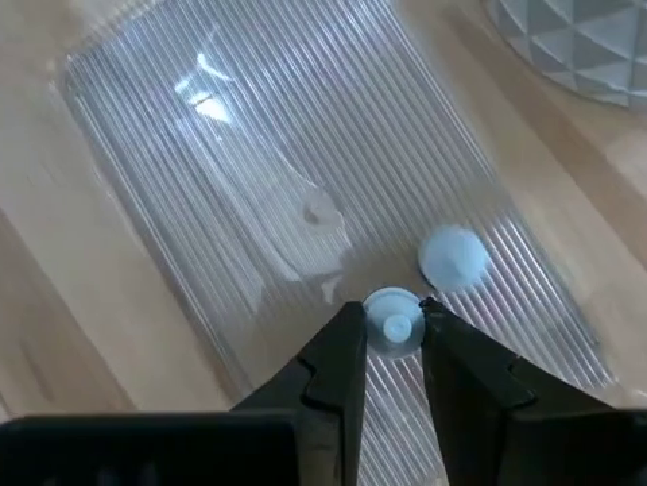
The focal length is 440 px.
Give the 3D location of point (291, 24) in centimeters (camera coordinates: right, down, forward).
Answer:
(-1.2, -8.1, 16.3)

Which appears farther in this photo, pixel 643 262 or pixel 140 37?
pixel 140 37

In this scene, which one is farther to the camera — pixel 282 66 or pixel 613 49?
pixel 282 66

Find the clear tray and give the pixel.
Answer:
(186, 176)

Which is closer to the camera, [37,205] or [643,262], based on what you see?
[643,262]

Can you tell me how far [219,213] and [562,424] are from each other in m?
0.139

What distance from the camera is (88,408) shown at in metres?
0.170

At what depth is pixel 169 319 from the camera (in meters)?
0.167

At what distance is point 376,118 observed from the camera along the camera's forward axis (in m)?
0.157

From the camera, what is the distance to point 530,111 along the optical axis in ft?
0.488

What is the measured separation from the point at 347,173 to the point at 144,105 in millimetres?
82

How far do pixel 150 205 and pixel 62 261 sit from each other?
1.61 inches

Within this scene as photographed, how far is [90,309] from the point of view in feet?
0.563

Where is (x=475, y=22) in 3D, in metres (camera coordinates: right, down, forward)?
(0.055, -0.079, 0.153)

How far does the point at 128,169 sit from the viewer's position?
171 millimetres

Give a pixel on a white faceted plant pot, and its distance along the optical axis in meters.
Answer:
(618, 49), 0.109 meters

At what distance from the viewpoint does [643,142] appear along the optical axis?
143mm

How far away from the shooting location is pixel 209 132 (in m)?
0.167

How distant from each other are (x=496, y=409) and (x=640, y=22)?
0.323ft
